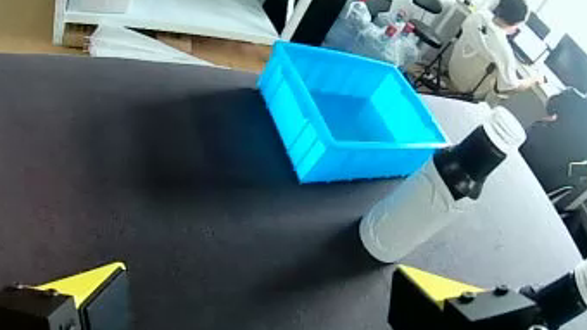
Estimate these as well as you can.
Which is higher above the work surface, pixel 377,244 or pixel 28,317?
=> pixel 28,317
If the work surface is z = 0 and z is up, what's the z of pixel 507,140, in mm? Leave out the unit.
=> 188
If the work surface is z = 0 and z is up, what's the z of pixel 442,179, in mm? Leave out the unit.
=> 121
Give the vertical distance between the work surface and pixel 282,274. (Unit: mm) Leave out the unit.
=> 0
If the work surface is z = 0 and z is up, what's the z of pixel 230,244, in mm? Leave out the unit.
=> 0
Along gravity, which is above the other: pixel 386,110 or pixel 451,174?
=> pixel 451,174
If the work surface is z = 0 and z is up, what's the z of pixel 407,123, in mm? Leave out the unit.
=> 41
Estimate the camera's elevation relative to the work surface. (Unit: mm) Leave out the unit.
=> 279
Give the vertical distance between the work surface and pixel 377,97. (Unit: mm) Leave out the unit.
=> 24
